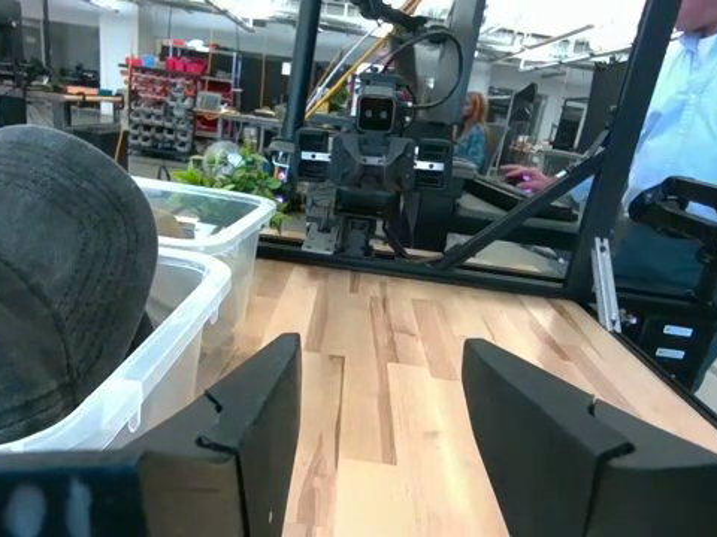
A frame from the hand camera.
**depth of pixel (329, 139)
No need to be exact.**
About 604 millimeters.

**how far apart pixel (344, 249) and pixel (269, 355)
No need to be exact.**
~680 millimeters

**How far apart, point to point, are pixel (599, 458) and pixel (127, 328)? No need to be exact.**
The distance is about 265 millimeters.

